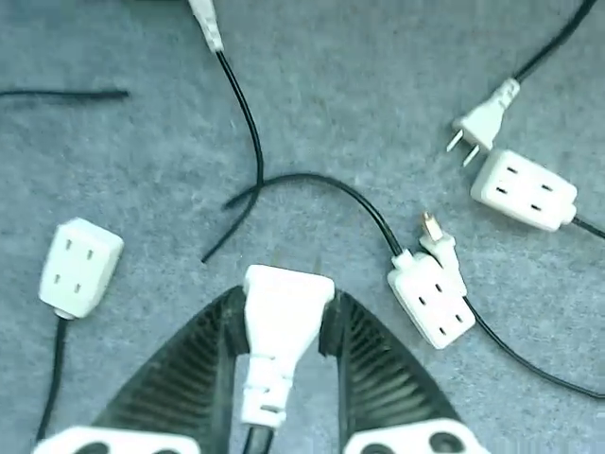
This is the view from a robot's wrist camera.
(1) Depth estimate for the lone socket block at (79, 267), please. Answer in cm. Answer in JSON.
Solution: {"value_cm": 23.3}
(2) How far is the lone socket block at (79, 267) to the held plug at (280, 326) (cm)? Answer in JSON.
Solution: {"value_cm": 16.7}
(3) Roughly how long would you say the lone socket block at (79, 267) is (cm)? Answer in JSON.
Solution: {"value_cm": 5.8}
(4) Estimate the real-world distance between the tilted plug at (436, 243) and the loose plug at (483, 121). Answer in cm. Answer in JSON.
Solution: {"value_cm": 7.1}
